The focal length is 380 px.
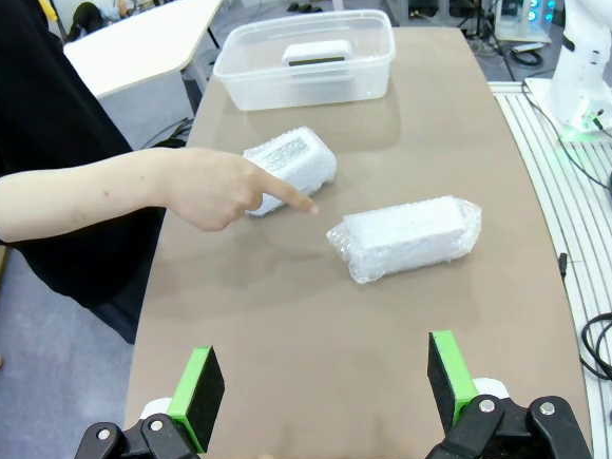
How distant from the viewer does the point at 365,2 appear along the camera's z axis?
281.3 centimetres

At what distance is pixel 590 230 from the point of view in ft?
1.964

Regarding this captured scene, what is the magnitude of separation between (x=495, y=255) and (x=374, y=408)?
257mm

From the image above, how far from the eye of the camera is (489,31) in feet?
7.270

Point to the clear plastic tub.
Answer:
(294, 82)

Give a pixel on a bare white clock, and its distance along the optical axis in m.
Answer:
(316,53), 0.682 m

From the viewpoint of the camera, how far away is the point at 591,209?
0.621 metres

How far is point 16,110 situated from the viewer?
41.0 centimetres

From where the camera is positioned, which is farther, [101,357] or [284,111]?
[101,357]

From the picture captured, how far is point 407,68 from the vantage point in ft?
2.385

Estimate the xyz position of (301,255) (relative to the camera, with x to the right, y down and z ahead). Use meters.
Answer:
(-0.007, 0.036, 0.529)

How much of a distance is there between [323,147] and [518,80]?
6.770 ft

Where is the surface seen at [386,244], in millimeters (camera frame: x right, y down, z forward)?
(91, 17, 428)

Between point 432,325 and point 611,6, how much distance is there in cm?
69.1

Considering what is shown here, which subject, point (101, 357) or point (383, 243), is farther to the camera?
point (101, 357)

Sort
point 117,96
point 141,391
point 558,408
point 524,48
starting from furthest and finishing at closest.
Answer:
point 117,96 → point 524,48 → point 141,391 → point 558,408

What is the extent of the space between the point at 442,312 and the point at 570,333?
177 mm

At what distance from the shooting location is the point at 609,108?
0.675 meters

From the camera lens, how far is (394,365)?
42.4 centimetres
